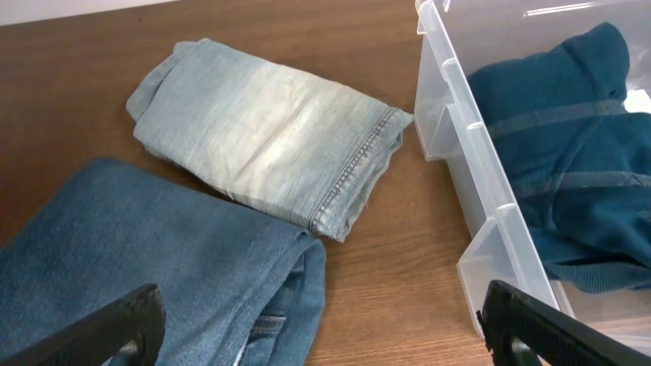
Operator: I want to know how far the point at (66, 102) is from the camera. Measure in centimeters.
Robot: 40.8cm
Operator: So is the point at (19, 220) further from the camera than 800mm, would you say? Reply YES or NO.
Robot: NO
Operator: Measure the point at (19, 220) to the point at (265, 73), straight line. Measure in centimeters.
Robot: 29.5cm
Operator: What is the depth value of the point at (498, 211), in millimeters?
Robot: 164mm
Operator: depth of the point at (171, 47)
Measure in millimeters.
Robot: 441mm
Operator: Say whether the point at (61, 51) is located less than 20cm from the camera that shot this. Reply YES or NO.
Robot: NO
